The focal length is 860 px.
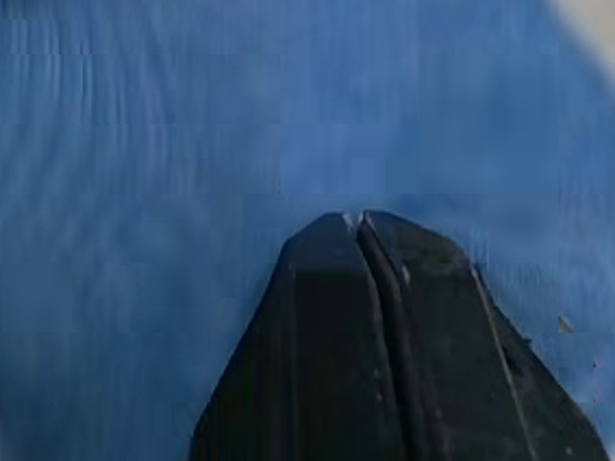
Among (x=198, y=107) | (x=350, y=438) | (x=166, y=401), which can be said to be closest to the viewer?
(x=350, y=438)

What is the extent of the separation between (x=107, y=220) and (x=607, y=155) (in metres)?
0.06

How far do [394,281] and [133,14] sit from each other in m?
0.06

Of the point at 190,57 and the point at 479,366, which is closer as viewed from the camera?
the point at 479,366

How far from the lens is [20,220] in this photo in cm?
9.6

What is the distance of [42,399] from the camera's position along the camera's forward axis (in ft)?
0.28

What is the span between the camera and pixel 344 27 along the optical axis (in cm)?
11.3

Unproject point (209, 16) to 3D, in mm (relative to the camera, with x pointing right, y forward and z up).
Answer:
(-13, 111, 28)

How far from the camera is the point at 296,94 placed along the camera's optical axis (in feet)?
0.35

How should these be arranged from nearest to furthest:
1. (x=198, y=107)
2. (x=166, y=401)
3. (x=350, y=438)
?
(x=350, y=438) < (x=166, y=401) < (x=198, y=107)

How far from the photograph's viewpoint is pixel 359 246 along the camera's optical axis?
84mm

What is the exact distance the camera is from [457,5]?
117 mm

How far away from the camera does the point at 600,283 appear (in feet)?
0.34

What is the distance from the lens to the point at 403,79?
0.11 metres

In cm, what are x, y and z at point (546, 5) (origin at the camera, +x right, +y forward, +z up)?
(3.4, 12.3, 3.2)

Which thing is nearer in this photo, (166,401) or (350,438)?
(350,438)

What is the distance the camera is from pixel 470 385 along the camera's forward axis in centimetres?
6.6

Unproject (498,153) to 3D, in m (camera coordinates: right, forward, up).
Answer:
(0.024, 0.108, 0.010)

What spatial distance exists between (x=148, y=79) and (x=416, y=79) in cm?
3.4

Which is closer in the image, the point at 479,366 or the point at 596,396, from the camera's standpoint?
the point at 479,366
